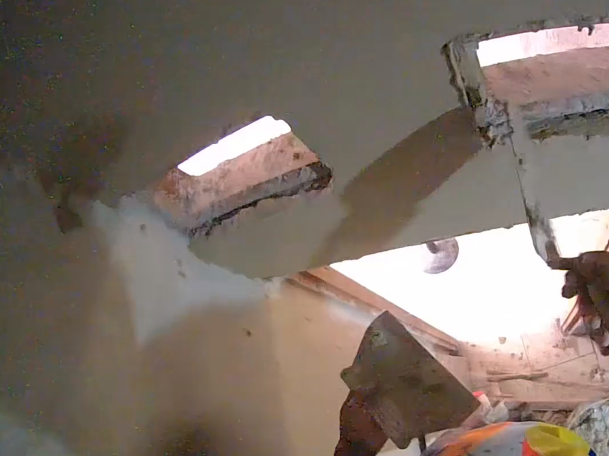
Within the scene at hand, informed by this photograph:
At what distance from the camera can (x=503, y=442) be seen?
31.2 centimetres

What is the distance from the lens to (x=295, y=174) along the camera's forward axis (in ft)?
1.630

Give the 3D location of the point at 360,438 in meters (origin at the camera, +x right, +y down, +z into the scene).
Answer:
(0.068, 0.300, 0.438)

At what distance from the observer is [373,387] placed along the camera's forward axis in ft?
1.520

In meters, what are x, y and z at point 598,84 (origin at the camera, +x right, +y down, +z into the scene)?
(0.331, -0.195, 0.289)

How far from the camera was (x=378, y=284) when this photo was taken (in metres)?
2.355

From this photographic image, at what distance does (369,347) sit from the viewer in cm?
52.5

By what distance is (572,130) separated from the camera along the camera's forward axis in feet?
1.047

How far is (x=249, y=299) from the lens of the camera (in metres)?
0.723

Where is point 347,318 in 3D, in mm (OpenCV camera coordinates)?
(119, 259, 987)

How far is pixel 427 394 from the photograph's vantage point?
16.87 inches

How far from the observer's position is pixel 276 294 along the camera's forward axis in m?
0.801
